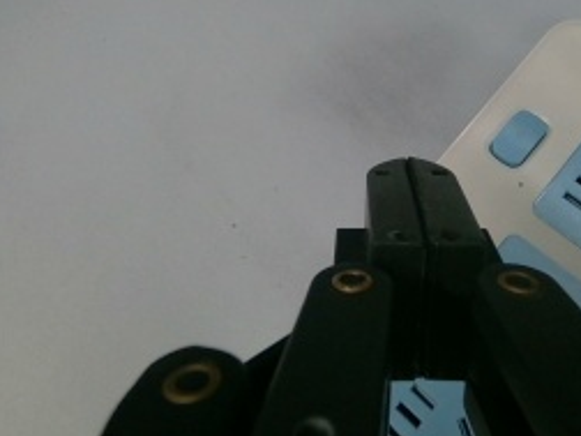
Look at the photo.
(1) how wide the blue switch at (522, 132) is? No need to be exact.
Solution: 0.01 m
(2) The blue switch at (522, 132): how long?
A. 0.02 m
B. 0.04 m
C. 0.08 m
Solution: A.
